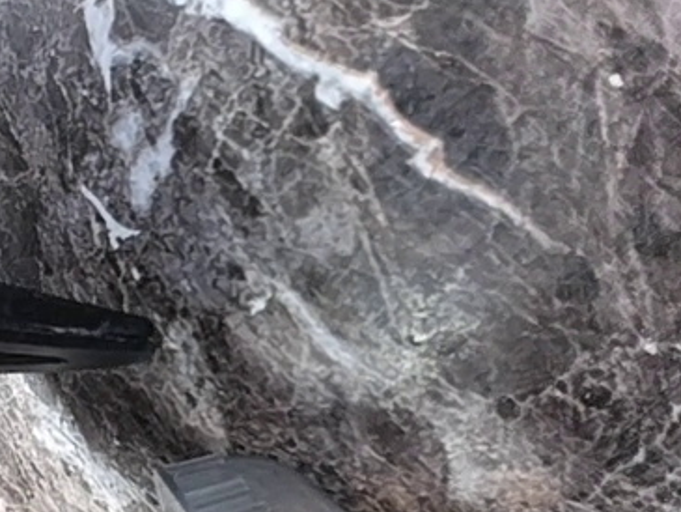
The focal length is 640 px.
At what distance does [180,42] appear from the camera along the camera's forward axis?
3.94 inches

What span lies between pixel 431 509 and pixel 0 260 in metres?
0.11

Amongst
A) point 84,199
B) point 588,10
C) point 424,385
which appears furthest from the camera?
point 84,199

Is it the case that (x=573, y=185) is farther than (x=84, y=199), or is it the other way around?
(x=84, y=199)

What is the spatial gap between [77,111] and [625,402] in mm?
108

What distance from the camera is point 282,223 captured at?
0.319 feet

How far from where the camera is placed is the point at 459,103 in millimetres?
80

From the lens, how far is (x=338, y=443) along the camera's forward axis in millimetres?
100

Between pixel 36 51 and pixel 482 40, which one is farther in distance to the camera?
pixel 36 51

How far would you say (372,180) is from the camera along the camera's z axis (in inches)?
3.49

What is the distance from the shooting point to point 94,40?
0.361 feet

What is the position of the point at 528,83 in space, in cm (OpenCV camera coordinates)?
(2.4, -2.1, 7.6)

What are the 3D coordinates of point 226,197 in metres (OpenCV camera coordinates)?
(-0.018, -0.010, 0.102)

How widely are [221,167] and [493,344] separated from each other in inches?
1.99

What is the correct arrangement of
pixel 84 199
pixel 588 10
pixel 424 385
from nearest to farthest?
pixel 588 10
pixel 424 385
pixel 84 199

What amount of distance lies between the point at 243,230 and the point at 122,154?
3.0 centimetres

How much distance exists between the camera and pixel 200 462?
0.10 meters

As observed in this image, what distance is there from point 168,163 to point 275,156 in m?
0.02

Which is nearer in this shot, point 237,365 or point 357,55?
point 357,55

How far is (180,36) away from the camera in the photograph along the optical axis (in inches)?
3.93

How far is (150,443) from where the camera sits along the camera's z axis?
124 millimetres

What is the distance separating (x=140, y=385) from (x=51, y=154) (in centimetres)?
5.1

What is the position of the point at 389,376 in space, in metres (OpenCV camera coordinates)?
(0.007, 0.018, 0.094)
